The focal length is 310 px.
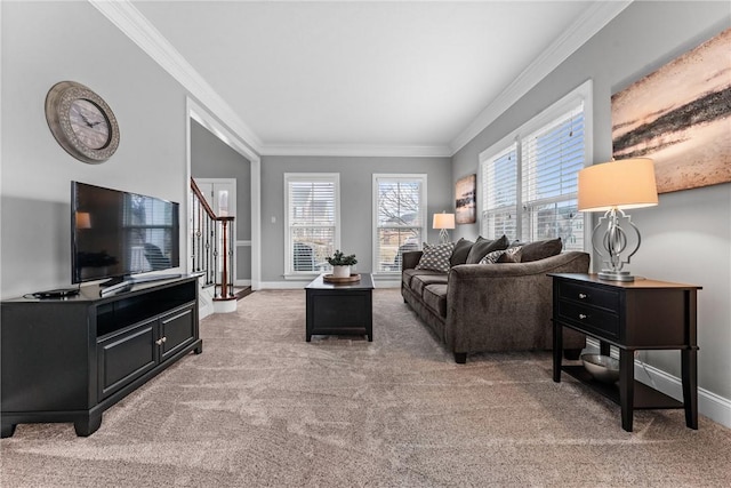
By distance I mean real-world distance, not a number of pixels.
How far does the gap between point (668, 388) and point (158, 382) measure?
318cm

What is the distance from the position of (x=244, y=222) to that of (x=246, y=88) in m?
3.16

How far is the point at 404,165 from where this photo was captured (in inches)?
240

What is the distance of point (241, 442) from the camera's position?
1.44 metres

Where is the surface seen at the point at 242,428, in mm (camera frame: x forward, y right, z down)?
(1552, -610, 913)

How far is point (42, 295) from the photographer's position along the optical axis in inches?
62.9

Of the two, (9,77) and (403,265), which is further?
(403,265)

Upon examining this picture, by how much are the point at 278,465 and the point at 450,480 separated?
694mm

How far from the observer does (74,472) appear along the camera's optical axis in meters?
1.27

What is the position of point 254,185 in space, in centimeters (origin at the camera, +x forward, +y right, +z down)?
(587, -209, -109)

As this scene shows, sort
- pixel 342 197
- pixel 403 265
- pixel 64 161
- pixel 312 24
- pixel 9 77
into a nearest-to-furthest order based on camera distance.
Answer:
pixel 9 77, pixel 64 161, pixel 312 24, pixel 403 265, pixel 342 197

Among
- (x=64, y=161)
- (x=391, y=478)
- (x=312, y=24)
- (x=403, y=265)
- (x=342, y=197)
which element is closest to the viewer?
(x=391, y=478)

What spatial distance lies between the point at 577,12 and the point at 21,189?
387 centimetres

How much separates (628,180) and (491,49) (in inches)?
75.6

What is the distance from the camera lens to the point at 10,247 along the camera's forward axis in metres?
1.68

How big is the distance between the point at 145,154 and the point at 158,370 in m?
1.84

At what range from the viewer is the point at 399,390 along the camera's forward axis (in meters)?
1.95

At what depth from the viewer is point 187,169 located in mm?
3297

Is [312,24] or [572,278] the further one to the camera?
[312,24]

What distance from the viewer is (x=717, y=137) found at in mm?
1554

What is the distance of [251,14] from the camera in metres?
2.42

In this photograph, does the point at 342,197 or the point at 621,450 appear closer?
the point at 621,450

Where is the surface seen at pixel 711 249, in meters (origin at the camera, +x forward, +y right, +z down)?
(1.63, 1.80, 0.03)
